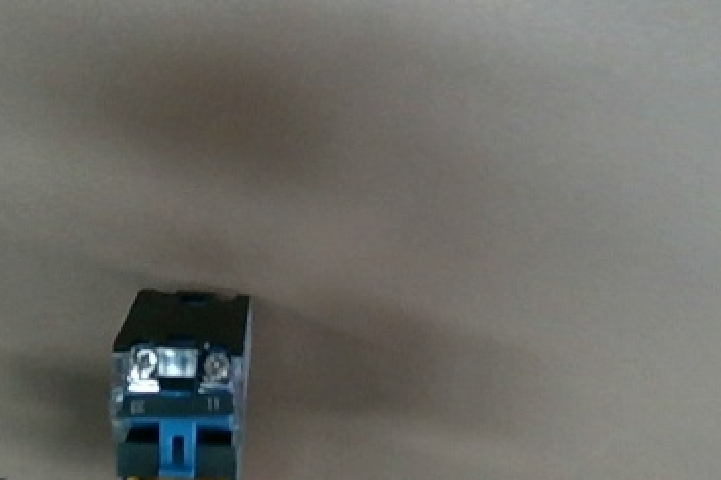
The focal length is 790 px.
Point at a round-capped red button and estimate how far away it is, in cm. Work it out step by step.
Pixel: (182, 476)
Opposite edges: (117, 458), (242, 456)
Size in pixels = sqrt((242 - 117)^2 + (458 - 456)^2) = 125 px
Actual size ≈ 2.9 cm
Depth = focal length * actual size / size in pixels = 790 * 2.9 / 125 = 18.3 cm
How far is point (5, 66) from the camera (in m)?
0.188
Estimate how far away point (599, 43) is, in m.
0.187
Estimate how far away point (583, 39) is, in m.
0.187
